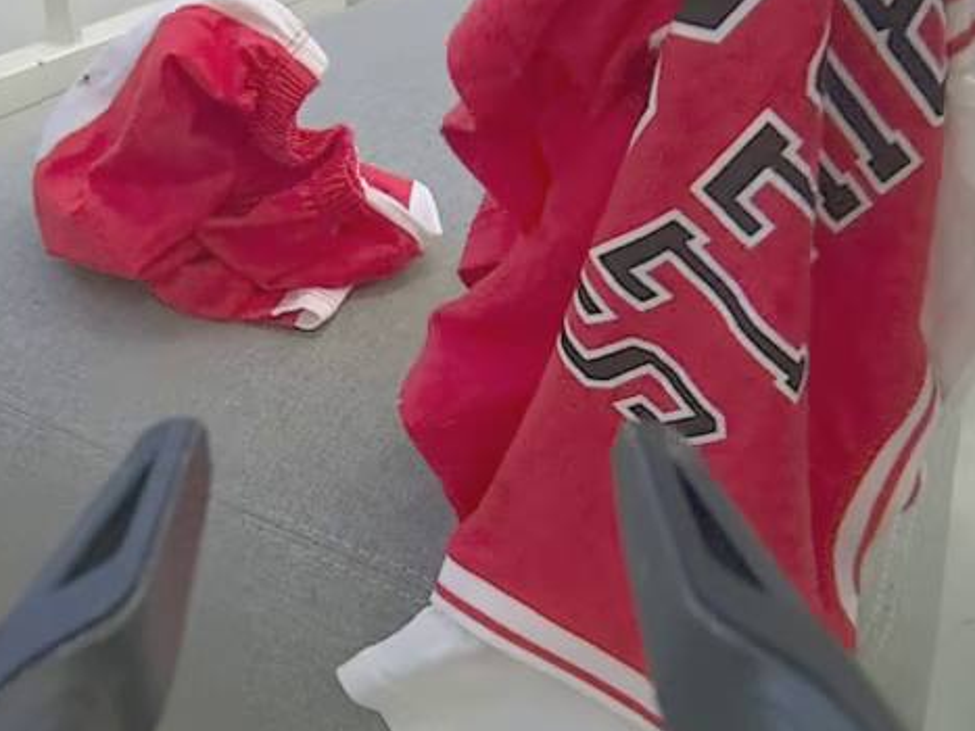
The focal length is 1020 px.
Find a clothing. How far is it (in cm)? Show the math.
Location: (203, 197)
Edge pixels: (109, 48), (317, 326)
Size in pixels = √((317 − 109)² + (326 − 48)²) = 347 px
Physical size ≈ 14.0 cm
Depth = focal length × physical size / size in pixels = 1020 × 14.0 / 347 = 41.2 cm
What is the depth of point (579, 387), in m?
0.267
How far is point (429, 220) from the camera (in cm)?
46.3
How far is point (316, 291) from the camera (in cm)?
44.2
